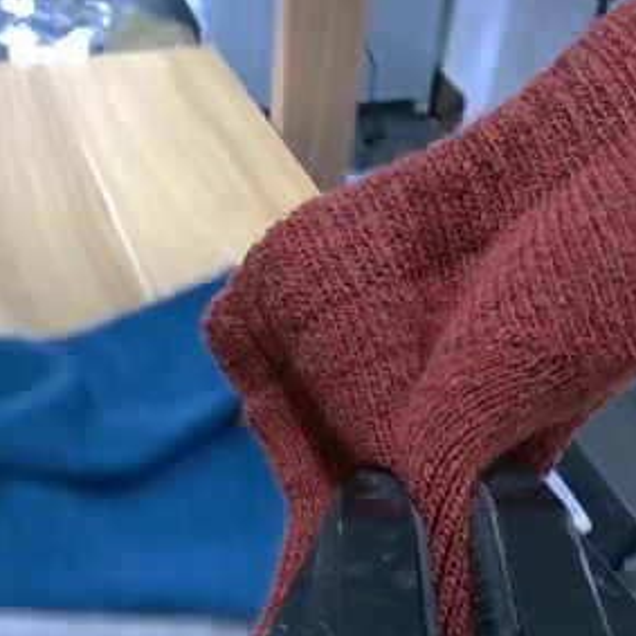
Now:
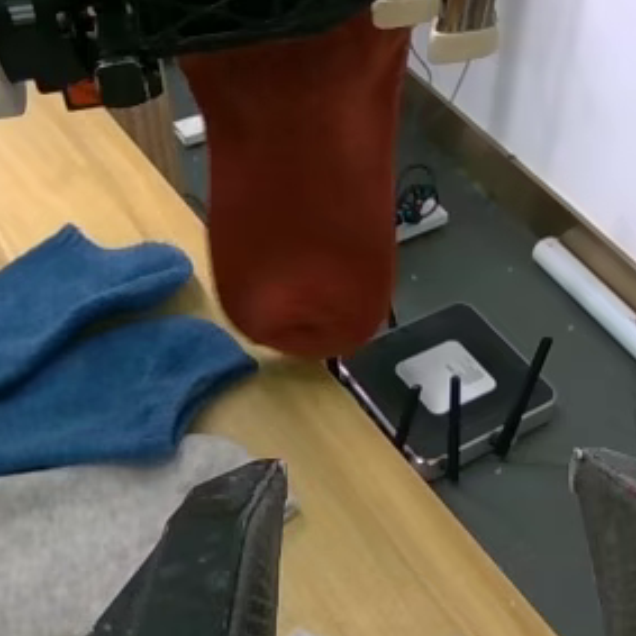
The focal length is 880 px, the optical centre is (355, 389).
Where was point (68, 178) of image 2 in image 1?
[228, 206]
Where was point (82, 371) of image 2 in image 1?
[236, 470]
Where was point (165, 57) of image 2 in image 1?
moved
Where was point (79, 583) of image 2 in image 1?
out of view
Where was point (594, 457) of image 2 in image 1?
on the gripper
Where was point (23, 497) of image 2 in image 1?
out of view
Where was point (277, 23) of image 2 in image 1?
moved
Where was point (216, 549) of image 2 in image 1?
on the gripper
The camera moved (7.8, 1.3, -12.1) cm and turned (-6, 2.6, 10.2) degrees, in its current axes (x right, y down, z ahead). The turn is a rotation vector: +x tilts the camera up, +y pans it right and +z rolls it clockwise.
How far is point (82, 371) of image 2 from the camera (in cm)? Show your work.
Match in image 1: (236, 470)
Lens distortion: small
With the camera's turn undone = (236, 470) rotated by (6, -2.6, -10.2) degrees = (204, 402)
Disparity in x = 204 - 82 = 122 px
Pixels from centre = 204 - 355 = -151 px
Depth = (focal length * move right - pixels from centre * move ahead) / disparity = (880 * 7.8 - (-151) * (-12.1)) / 122 = (6864 - 1827.1) / 122 = 5036.9 / 122 = 41.3 cm
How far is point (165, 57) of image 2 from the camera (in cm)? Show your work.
Match in image 1: it moved, so can't triangulate
Depth by eye: about 24.2 cm
